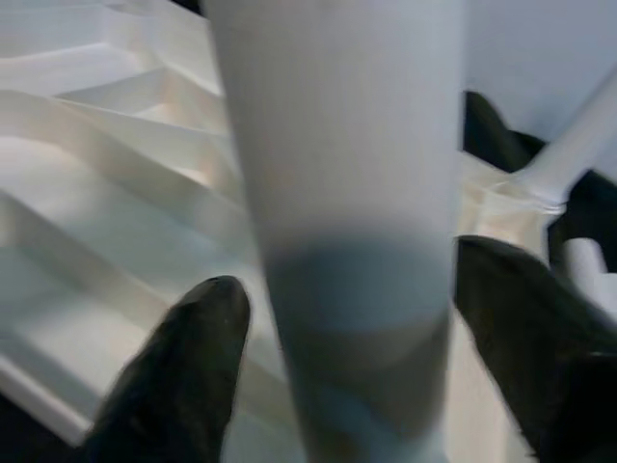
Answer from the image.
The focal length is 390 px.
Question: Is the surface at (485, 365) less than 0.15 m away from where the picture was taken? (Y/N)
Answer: Y

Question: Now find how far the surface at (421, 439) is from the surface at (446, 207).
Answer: 5.4 cm

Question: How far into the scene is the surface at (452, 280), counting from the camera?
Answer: 8.0 cm

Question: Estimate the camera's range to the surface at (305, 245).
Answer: 6.8 cm

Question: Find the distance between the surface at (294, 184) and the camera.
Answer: 6.5 cm

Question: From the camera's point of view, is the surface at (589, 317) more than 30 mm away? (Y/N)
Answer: Y

